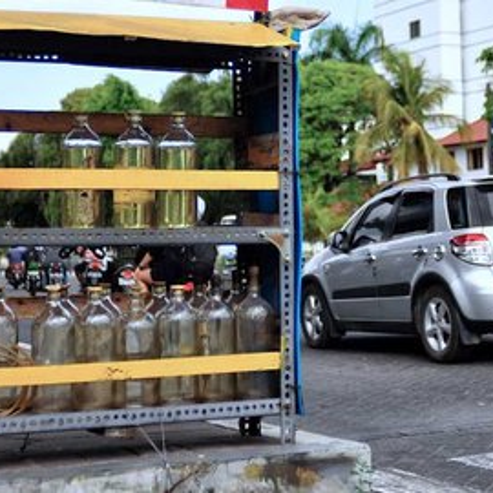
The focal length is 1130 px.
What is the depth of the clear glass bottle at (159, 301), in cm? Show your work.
Endpoints: (163, 282), (155, 317)
Real size: about 15.9 cm
Size in pixels = sqrt((163 - 155)^2 + (317 - 282)^2) = 36 px
Distance from the camera = focal length * real size / size in pixels = 1130 * 15.9 / 36 = 499.1 cm
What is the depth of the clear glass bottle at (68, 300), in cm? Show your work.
Endpoints: (60, 285), (77, 319)
Real size: about 16.0 cm
Size in pixels = sqrt((77 - 60)^2 + (319 - 285)^2) = 38 px
Distance from the camera = focal length * real size / size in pixels = 1130 * 16.0 / 38 = 475.8 cm
